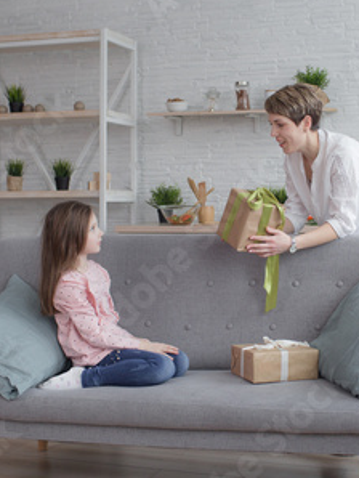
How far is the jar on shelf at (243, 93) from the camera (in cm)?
512.1
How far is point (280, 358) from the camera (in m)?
2.613
